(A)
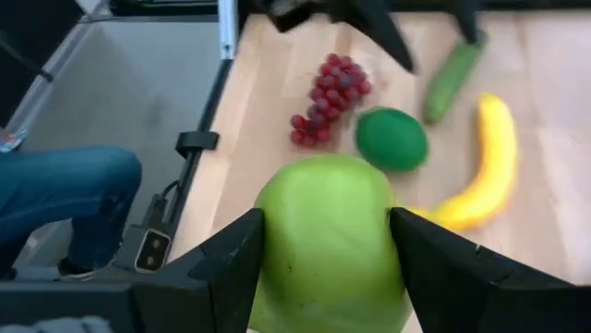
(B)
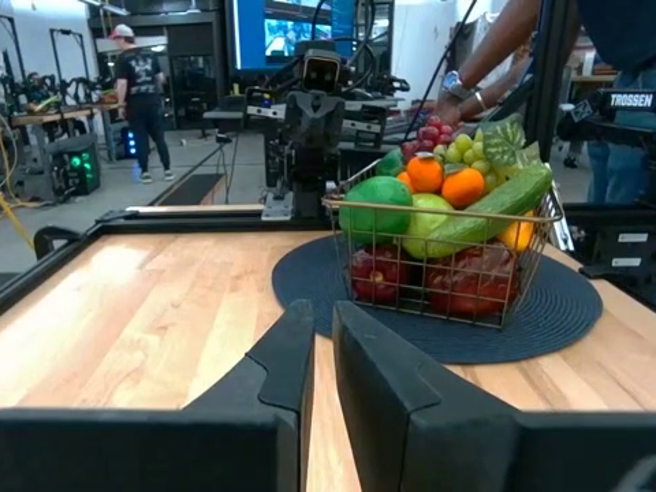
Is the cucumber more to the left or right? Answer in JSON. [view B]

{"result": "right"}

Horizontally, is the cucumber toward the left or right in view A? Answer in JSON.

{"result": "right"}

